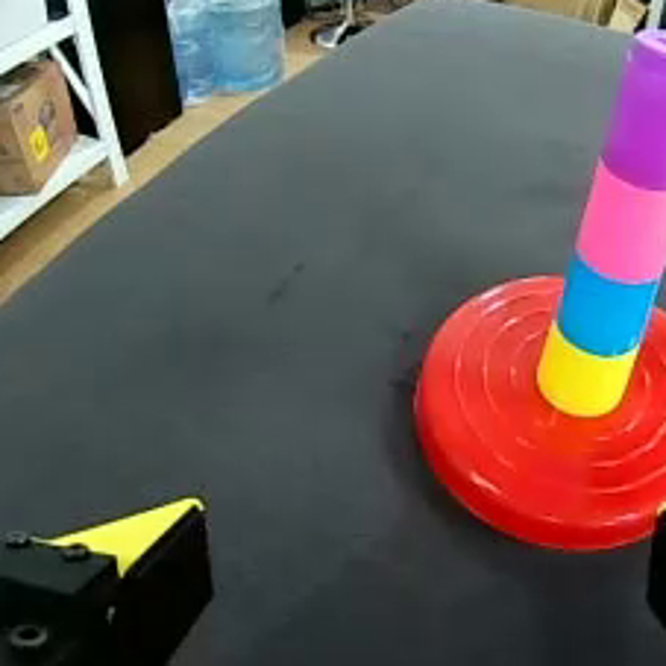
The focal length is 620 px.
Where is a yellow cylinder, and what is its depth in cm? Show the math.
Pixel: (585, 382)
Edge pixels: (541, 363), (623, 388)
Apparent size = √((623 − 541)² + (388 − 363)²) = 86 px
True size ≈ 4.2 cm
Distance from the camera = focal length × true size ÷ apparent size = 620 × 4.2 ÷ 86 = 30.3 cm
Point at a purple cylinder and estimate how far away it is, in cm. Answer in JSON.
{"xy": [664, 104], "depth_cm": 19.7}
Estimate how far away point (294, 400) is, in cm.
33.1
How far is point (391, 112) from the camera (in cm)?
57.3
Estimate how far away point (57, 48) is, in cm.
143.9
